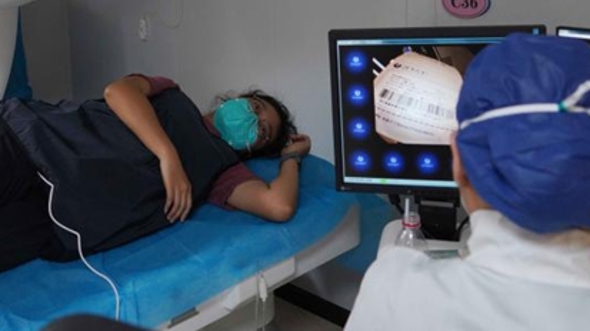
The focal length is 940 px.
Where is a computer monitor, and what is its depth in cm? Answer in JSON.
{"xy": [395, 114], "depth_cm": 186.1}
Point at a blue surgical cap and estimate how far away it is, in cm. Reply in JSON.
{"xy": [547, 139], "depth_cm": 118.8}
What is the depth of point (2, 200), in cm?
210.4
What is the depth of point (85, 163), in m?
2.111
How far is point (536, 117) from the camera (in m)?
1.206
